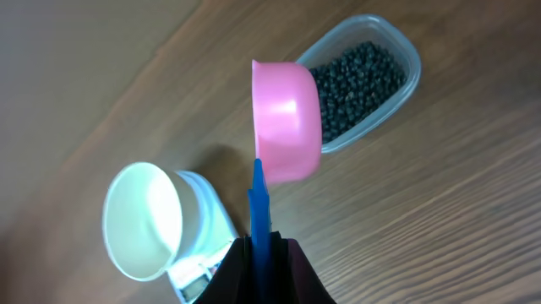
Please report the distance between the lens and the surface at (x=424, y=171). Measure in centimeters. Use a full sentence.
The distance from the camera to the surface at (x=424, y=171) is 32.6 centimeters.

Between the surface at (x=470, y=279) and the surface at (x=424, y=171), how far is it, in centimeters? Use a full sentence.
The actual distance between the surface at (x=424, y=171) and the surface at (x=470, y=279) is close to 12.3 centimeters.

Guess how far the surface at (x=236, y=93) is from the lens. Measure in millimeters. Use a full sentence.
From the viewpoint of this photo, the surface at (x=236, y=93) is 466 millimeters away.

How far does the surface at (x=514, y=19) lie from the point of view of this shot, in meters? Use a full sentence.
From the lens, the surface at (x=514, y=19) is about 0.302 meters away.

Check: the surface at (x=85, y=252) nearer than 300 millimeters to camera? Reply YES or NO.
NO

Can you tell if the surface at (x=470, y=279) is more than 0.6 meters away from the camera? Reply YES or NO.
NO

